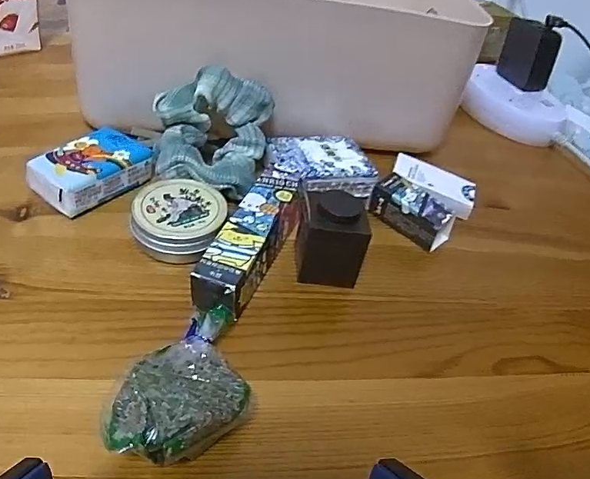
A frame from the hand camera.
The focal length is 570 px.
| the spot at (371,195) camera depth (cm) | 36.7 |
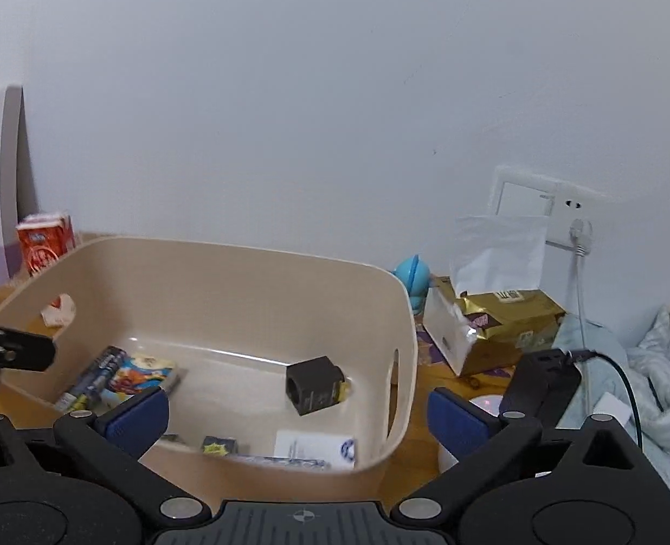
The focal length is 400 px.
| the spot at (259,367) camera depth (cm) | 36.3 |
